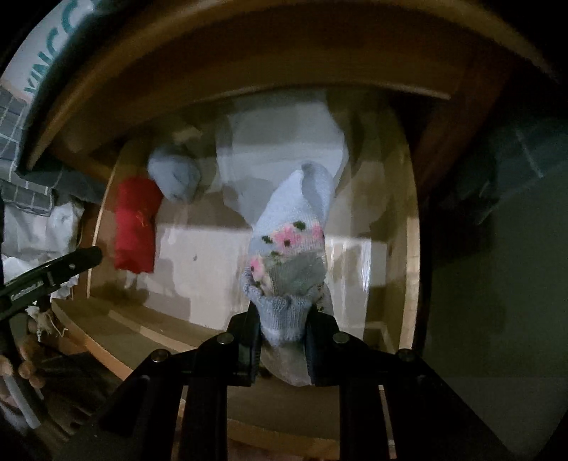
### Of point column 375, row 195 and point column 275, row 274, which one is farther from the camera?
point column 375, row 195

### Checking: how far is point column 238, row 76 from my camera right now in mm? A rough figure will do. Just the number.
95

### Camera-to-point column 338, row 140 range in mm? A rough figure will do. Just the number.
196

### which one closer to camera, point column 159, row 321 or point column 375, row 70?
point column 375, row 70

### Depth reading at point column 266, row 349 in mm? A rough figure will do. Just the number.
99

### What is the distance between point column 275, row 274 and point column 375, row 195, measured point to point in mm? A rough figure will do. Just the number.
181

